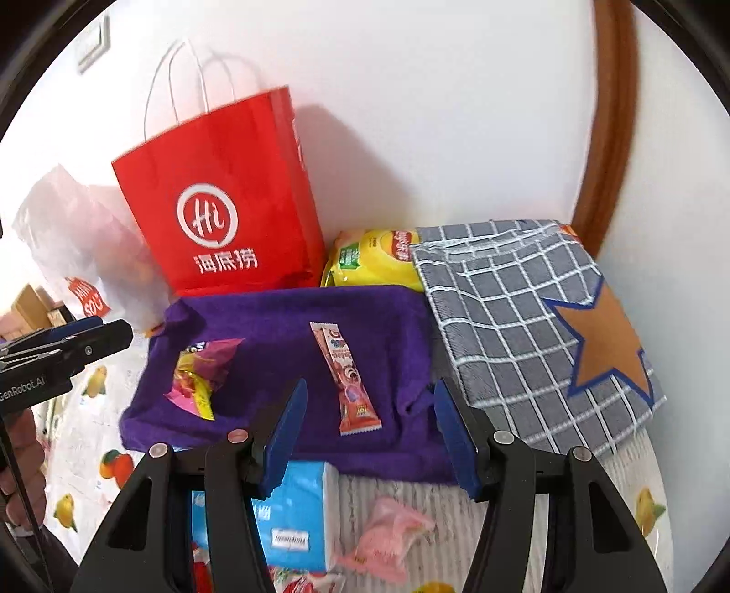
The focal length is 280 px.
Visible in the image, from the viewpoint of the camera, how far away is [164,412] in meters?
0.246

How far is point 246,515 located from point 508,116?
0.460 meters

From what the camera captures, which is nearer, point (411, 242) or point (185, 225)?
point (185, 225)

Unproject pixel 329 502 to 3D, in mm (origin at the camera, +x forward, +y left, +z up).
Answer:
(165, 29, -137)

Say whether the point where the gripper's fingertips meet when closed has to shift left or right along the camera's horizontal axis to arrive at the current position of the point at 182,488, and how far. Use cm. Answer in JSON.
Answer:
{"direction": "left", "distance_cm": 5.5}

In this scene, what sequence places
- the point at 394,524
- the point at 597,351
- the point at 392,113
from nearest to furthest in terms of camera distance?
the point at 394,524 < the point at 597,351 < the point at 392,113

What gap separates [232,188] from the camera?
0.811 ft

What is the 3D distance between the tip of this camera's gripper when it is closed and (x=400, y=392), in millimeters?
132

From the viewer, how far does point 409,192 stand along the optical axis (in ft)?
1.253

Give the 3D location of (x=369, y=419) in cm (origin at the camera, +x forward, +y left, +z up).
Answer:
(24.8, 0.1, -10.2)

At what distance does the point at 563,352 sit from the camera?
10.19 inches

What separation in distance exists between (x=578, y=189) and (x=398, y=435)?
1.619 feet

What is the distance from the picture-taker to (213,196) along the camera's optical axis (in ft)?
0.824

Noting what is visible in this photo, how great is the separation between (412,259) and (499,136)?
231mm

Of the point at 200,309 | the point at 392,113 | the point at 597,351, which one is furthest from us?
the point at 200,309

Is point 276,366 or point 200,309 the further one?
point 200,309

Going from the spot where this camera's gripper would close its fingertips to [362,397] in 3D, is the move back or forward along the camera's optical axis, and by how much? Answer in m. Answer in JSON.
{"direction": "forward", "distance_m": 0.127}

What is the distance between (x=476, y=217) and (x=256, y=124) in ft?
1.143

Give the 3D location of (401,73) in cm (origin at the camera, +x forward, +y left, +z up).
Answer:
(25.6, -3.9, 29.3)

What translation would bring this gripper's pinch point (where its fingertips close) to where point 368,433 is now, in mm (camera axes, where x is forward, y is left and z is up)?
(113, 3, -77)

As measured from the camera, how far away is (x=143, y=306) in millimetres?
327

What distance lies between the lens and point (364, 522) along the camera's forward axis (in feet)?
0.612

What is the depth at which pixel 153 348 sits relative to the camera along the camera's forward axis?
0.288 m

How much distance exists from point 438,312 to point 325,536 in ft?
0.722

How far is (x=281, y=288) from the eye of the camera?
1.136ft

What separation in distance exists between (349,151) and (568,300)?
0.347 metres

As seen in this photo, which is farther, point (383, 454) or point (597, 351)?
point (597, 351)
